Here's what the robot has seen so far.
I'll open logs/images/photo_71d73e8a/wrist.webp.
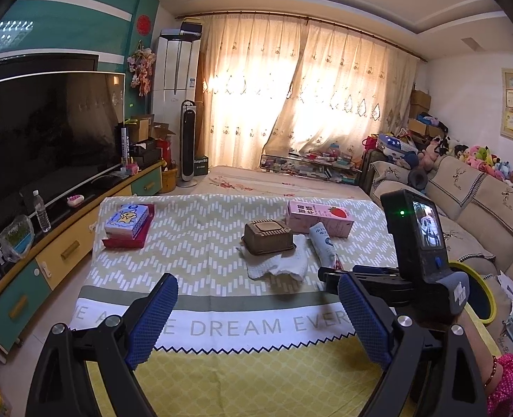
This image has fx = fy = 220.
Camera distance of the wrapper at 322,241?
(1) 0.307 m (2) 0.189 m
(1)
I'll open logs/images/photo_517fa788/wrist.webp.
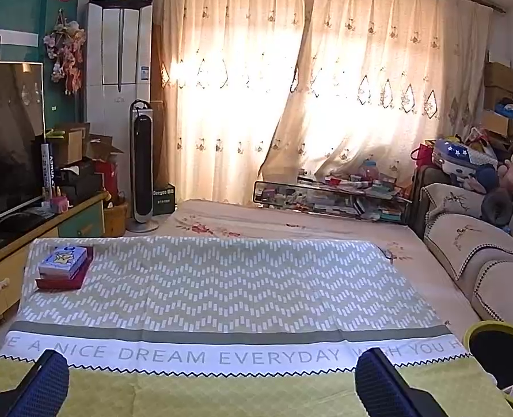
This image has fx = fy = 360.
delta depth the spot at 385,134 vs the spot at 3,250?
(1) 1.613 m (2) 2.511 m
(1)
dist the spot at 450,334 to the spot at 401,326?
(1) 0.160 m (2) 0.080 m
(2)
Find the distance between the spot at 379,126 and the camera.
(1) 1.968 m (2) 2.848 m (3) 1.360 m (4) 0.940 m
(2)
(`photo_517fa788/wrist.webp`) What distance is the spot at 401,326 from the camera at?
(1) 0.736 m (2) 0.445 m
(2)
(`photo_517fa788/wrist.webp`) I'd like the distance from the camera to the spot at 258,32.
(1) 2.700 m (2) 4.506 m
(1)
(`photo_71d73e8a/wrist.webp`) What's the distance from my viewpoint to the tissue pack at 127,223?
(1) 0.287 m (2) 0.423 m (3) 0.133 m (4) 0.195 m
(1)
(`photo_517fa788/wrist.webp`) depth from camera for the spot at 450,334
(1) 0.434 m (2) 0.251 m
(1)
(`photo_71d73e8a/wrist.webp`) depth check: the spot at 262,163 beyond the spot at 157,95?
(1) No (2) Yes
(2)
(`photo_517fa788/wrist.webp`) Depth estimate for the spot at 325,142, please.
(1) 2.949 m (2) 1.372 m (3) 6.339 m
(1)
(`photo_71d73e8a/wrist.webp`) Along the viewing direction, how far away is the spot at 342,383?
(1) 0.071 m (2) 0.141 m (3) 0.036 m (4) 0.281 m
(2)
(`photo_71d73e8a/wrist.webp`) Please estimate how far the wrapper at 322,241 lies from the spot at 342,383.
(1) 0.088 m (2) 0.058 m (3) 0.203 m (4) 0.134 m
(3)
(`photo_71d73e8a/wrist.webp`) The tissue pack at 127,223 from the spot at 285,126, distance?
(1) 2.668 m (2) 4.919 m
(1)
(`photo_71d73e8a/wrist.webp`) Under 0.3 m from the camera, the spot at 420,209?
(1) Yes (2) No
(1)
